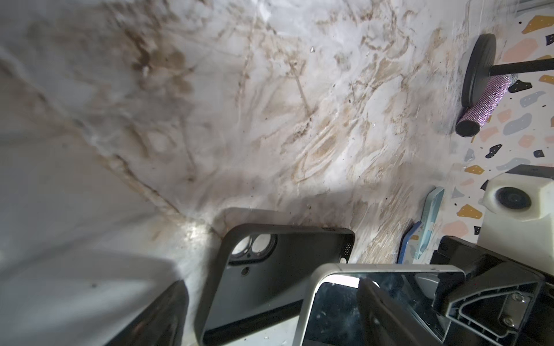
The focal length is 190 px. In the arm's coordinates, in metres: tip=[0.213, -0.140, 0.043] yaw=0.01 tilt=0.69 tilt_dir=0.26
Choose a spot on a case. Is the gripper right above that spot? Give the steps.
Case: at (299, 248)
Where the gripper would land: (236, 257)
Offset right in the picture: about 0.053 m
Offset up in the picture: about -0.017 m (as if seen from straight overhead; perspective puts the point's pixel above the landing spot)
Picture right, in the arm's axes = (cos(yaw), sin(yaw)) = (cos(0.01), sin(0.01)) = (1.000, 0.010)
Picture up, in the arm's axes = (-sin(yaw), cos(yaw)) = (-0.010, 1.000)
Move = offset right * picture right + offset up * picture up = 0.053 * (1.000, 0.010) + (-0.017) * (-0.010, 1.000) = (0.053, -0.016) m
Target = tip + move = (0.213, -0.140) + (0.053, -0.016) = (0.266, -0.156) m
Distance to move = sqrt(0.053^2 + (-0.016)^2) = 0.055 m
Lined up (within 0.02 m)? 0.055 >= 0.02, so no
